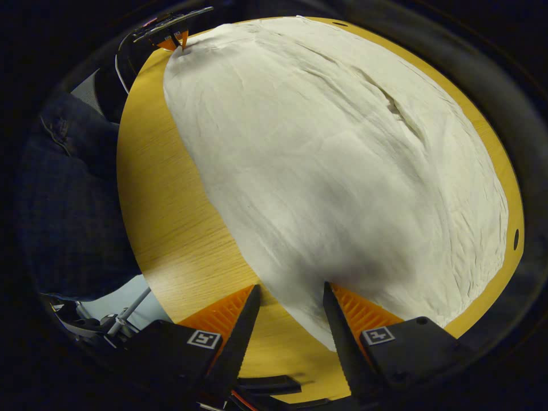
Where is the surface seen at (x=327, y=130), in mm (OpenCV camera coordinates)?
(45, -74, 142)

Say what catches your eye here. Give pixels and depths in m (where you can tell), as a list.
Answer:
- tabletop (516, 238)
- trousers (333, 160): 0.138 m

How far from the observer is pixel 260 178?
143mm

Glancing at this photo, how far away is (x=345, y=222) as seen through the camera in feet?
0.437

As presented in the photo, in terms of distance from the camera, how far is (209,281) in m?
0.142

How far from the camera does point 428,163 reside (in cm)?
12.4

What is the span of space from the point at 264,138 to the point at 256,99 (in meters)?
0.056

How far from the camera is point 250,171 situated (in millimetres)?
145

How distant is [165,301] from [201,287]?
6.1 centimetres

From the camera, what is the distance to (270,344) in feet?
0.436

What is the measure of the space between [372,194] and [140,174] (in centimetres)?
22.9

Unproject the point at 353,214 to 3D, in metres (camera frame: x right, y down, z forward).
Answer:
(0.062, 0.008, 0.133)

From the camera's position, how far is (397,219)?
12.8cm

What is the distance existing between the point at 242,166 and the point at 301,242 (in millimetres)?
83

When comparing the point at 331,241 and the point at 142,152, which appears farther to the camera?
the point at 142,152

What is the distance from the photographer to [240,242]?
14.5cm

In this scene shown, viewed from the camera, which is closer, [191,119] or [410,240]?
[410,240]
